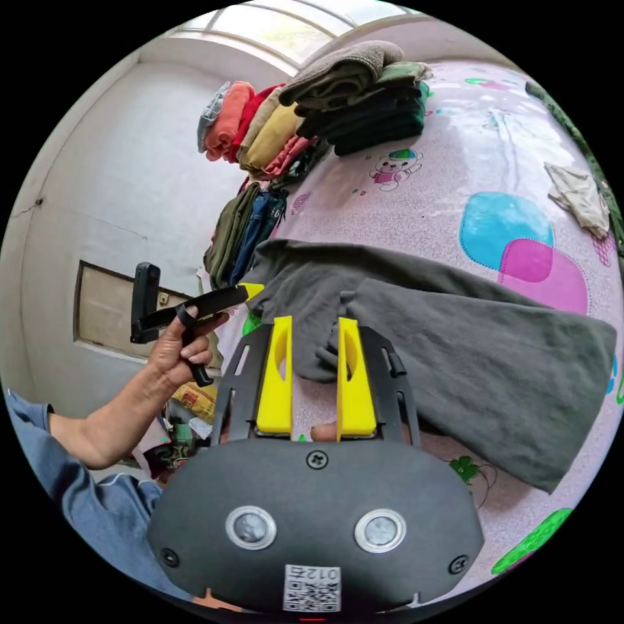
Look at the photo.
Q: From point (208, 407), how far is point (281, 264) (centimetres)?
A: 215 centimetres.
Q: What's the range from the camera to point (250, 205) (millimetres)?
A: 566 millimetres.
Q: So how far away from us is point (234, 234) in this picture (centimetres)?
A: 57 centimetres.
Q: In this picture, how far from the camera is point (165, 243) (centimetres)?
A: 135 centimetres.
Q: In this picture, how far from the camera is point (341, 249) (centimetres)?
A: 30 centimetres.
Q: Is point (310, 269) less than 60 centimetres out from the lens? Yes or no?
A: Yes.
